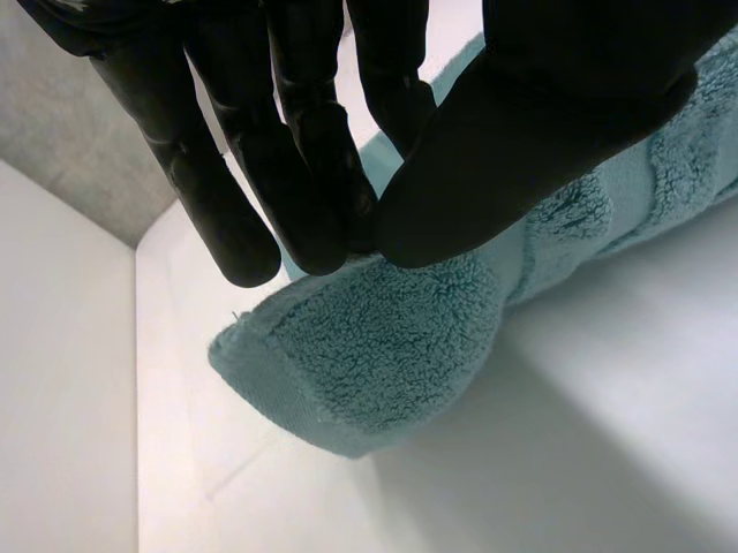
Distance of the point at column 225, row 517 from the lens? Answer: 12.0in
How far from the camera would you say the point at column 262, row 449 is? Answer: 12.6in
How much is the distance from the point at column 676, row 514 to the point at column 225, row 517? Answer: 10.3in
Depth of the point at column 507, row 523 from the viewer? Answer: 8.3in
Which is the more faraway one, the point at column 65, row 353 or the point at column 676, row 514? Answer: The point at column 65, row 353
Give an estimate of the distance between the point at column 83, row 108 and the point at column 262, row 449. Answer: 22.0in
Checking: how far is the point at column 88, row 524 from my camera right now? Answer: 12.8in
